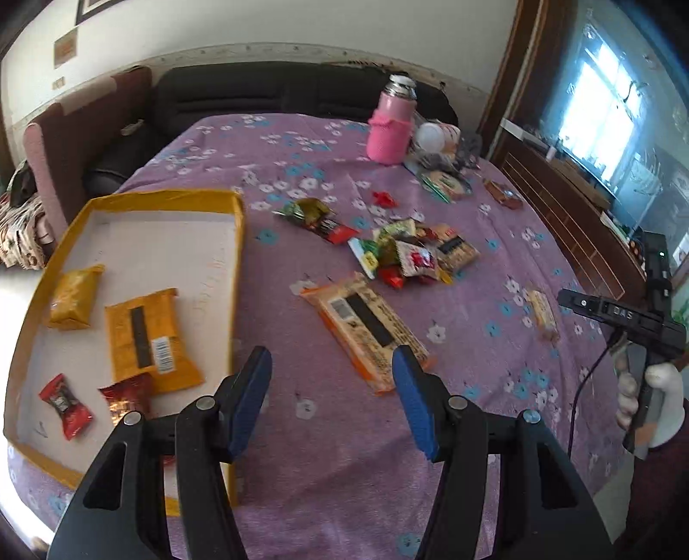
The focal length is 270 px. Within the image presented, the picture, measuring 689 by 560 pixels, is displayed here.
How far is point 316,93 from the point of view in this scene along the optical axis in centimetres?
120.3

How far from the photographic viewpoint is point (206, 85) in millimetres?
1073

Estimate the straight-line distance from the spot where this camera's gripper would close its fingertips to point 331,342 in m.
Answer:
0.11

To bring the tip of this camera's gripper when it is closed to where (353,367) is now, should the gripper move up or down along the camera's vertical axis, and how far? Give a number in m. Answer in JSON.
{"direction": "down", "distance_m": 0.039}

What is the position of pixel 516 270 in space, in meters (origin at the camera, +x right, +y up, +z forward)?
(0.297, 0.019, 0.352)

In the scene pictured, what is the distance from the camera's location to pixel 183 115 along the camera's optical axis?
1123 millimetres

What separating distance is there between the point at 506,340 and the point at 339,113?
144.8 cm

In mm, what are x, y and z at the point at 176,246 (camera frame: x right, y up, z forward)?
(-180, 42, 270)

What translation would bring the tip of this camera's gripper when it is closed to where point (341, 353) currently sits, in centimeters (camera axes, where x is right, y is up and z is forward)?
(0.9, -2.8, 10.1)

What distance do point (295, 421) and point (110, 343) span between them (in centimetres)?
17.1

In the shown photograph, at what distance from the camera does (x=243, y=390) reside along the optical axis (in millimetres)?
84

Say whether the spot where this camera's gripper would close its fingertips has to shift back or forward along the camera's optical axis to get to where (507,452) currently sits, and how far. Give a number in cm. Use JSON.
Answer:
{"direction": "back", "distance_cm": 7.2}

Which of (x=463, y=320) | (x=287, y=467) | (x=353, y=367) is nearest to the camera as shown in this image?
(x=287, y=467)

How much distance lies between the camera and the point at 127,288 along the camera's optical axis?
0.22 m

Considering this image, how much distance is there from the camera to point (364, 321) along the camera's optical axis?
0.23m

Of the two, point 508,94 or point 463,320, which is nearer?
point 463,320

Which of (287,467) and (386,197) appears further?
(386,197)

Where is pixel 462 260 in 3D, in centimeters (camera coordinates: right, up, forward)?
(17.1, 2.8, 31.6)

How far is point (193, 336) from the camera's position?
210 mm

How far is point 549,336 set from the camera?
276 millimetres

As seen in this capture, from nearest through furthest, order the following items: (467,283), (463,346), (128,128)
(463,346) < (467,283) < (128,128)

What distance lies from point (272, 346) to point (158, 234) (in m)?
0.21

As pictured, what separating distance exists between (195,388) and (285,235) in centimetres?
20.4

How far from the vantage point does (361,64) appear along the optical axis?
4.065 feet

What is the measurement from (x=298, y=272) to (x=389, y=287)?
101 millimetres

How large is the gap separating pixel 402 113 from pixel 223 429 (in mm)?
521

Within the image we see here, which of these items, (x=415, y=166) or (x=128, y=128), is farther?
(x=128, y=128)
